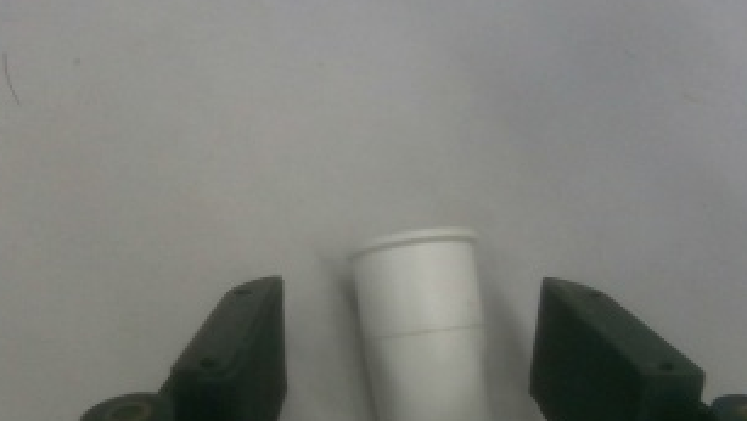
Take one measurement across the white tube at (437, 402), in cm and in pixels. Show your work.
Physical span ~ 2.1 cm
Edge pixels: (379, 409), (485, 397)
Span in pixels = sqrt((485 - 379)**2 + (409 - 397)**2) = 107 px
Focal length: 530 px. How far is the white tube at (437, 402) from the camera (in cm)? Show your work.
Depth = focal length * physical span / span in pixels = 530 * 2.1 / 107 = 10.4 cm
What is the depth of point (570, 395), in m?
0.084
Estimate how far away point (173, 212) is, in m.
0.128
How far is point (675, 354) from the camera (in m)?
0.071
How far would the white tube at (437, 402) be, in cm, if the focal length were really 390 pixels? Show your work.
Depth = focal length * physical span / span in pixels = 390 * 2.1 / 107 = 7.7 cm
